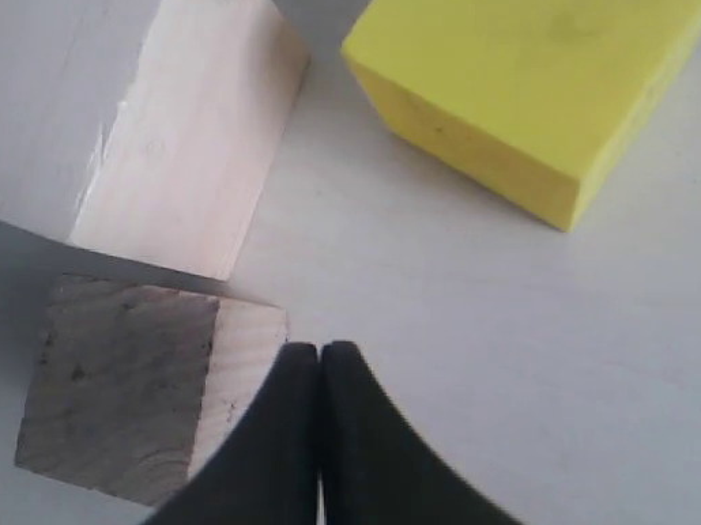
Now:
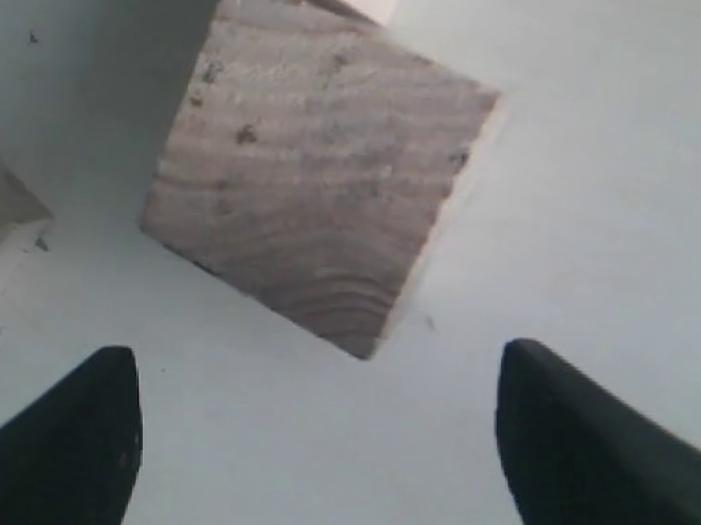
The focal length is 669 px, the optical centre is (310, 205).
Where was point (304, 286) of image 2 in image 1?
[122, 468]
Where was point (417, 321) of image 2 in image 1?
hidden
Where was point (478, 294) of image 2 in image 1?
hidden
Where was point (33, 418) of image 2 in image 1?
on the gripper
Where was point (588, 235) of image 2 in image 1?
hidden
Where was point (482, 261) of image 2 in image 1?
hidden
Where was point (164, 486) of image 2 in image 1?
out of view
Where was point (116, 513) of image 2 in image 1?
on the gripper
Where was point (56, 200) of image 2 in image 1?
out of view
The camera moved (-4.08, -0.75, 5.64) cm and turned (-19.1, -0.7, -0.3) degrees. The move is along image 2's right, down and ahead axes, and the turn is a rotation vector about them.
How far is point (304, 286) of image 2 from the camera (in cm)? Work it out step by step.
In image 1: (122, 468)
Lens distortion: small
Corrected for the turn = (122, 468) rotated by (19.1, 0.7, 0.3) degrees = (143, 231)
Disparity in x = 143 - 304 = -161 px
Pixels from centre = 143 - 310 = -167 px
Depth = (focal length * move right - pixels from centre * move ahead) / disparity = (669 * (-4.08) - (-167) * 5.64) / (-161) = (-2729.52 - (-941.88)) / (-161) = -1787.64 / (-161) = 11.1 cm
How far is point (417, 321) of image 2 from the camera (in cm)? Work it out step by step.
In image 1: hidden, so can't triangulate
Depth ~ 16.1 cm
